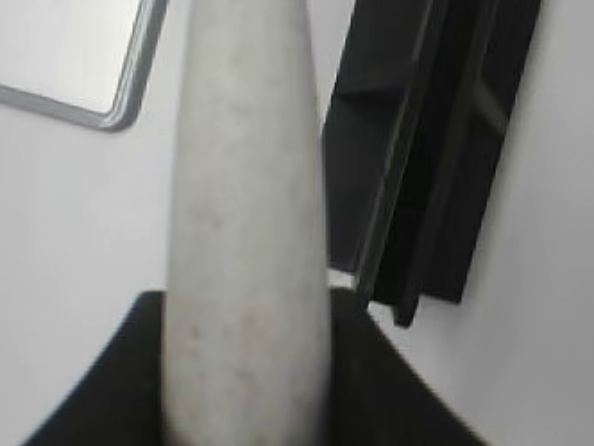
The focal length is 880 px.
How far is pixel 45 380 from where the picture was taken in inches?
16.54

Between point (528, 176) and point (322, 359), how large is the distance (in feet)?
1.060

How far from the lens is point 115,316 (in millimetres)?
415

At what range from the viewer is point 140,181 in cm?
40.9

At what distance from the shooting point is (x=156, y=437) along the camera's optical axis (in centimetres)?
8.9

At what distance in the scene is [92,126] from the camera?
0.402 meters

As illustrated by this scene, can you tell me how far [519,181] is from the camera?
39.5 centimetres

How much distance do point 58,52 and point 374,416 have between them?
35.0 cm

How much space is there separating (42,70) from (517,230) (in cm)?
23.0

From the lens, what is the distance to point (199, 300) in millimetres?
80

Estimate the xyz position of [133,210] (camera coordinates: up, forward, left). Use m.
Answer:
(0.006, 0.410, 0.077)

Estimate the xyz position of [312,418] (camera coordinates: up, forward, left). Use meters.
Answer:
(-0.019, 0.086, -0.001)

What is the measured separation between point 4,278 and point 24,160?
5.8cm

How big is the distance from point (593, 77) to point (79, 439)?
35.1 cm

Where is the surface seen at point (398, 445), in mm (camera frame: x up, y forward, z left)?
(-20, 82, -9)

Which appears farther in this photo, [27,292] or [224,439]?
[27,292]

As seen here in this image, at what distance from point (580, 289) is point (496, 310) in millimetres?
37

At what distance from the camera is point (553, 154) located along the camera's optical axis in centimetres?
39.3

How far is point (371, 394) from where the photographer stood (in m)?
0.090

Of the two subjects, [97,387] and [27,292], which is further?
[27,292]

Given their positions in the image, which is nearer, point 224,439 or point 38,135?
point 224,439
